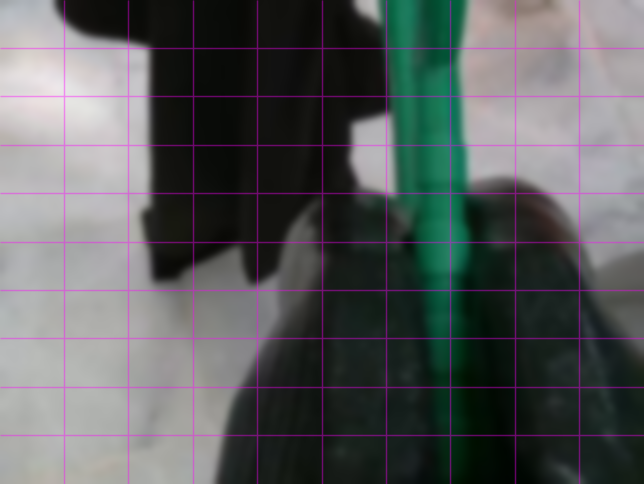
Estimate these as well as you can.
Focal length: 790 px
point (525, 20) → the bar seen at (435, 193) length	1023 millimeters.
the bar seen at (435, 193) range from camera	77 millimeters.
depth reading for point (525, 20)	1021 millimeters.
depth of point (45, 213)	846 millimeters.
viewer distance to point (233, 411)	70 millimeters.
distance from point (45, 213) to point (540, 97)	613 millimeters.
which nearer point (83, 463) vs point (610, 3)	Point (83, 463).
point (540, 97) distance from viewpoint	985 millimeters.
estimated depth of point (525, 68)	996 millimeters.
